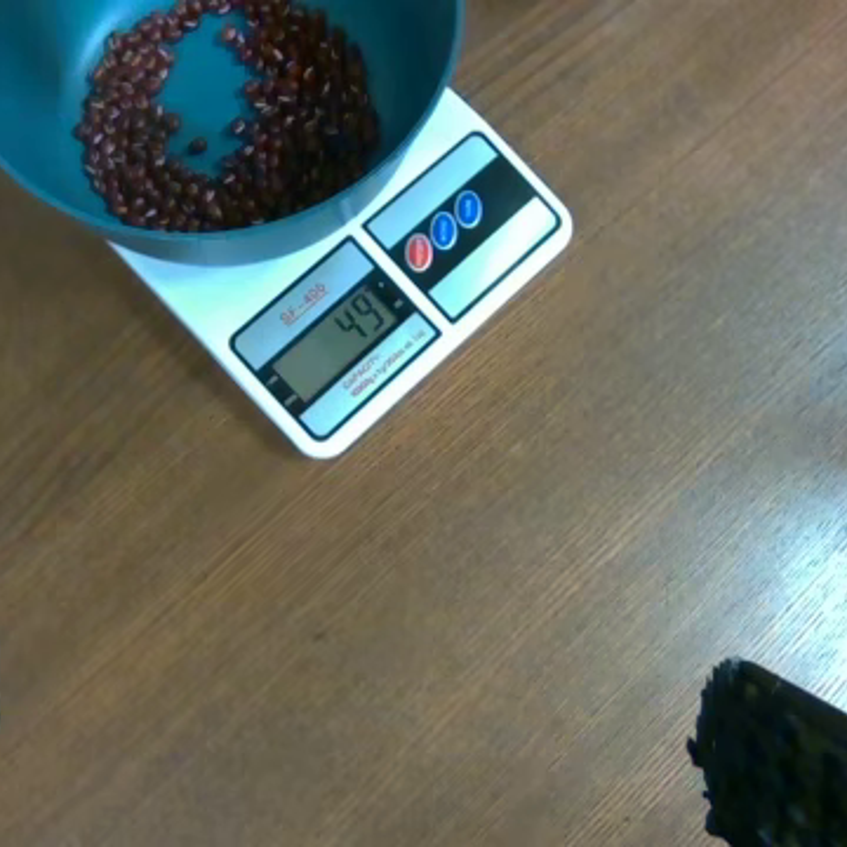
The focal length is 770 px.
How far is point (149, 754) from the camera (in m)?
0.292
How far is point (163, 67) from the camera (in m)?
0.310
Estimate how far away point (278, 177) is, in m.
0.298
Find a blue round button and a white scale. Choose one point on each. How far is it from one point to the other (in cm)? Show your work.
Blue round button: pixel (469, 203), depth ≈ 32.3 cm
White scale: pixel (328, 325), depth ≈ 31.0 cm
Difference in the image plane ≈ 8.0 cm
Depth difference = 32.3 - 31.0 = 1.3 cm
Straight-line distance = sqrt(difference in the image plane^2 + depth difference^2) = sqrt(8.0^2 + 1.3^2) = 8.1 cm
